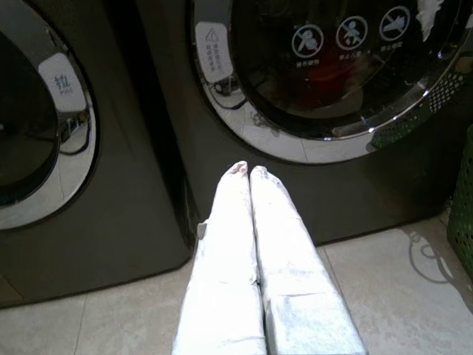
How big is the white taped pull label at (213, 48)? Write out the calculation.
Physical size ≈ 9.5 cm
Edge pixels: (209, 22), (218, 80)
Size in pixels = √((218 − 209)² + (80 − 22)²) = 59 px
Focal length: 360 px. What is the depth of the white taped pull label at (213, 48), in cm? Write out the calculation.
Depth = focal length × physical size ÷ size in pixels = 360 × 9.5 ÷ 59 = 58.0 cm
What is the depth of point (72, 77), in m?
0.617
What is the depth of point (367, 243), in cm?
95.2
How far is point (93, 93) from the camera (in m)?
0.648
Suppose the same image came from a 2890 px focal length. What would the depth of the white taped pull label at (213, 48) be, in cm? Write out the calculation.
Depth = focal length × physical size ÷ size in pixels = 2890 × 9.5 ÷ 59 = 465.3 cm
